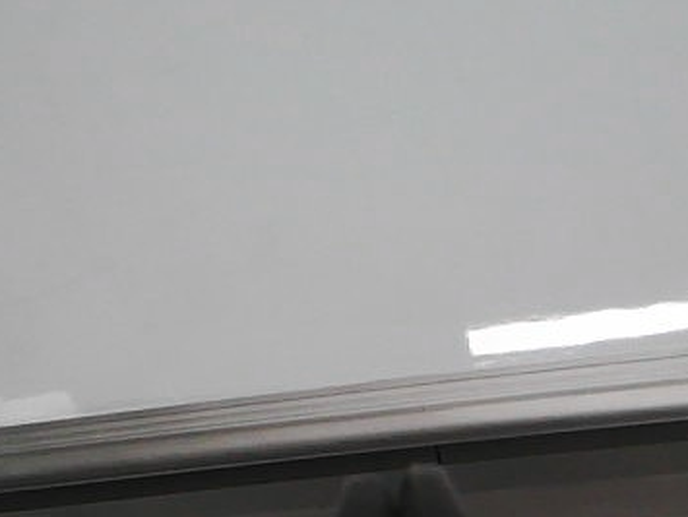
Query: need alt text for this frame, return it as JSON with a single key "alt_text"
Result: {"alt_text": "Close-up of a glossy pale grey panel with light reflections, a silver-grey trim along its lower edge and a dark area below."}
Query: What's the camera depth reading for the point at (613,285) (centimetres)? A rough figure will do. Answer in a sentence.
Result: The range from the camera to the point at (613,285) is 28 centimeters.
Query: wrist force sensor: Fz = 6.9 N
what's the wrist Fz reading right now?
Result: The wrist force sensor reads 6.9 N on Fz.
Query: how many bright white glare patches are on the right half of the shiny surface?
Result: one
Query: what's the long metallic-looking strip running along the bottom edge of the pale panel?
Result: a silver-grey frame or trim
